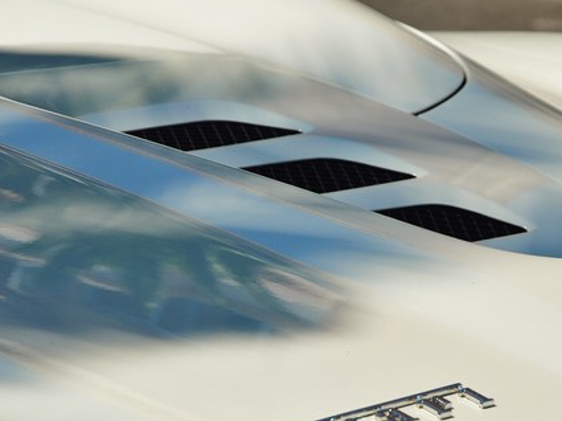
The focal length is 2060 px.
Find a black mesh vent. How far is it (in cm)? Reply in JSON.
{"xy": [208, 134], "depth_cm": 175.5}
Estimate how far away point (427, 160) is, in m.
1.749
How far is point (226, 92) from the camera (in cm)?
181.6
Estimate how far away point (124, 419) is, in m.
1.167
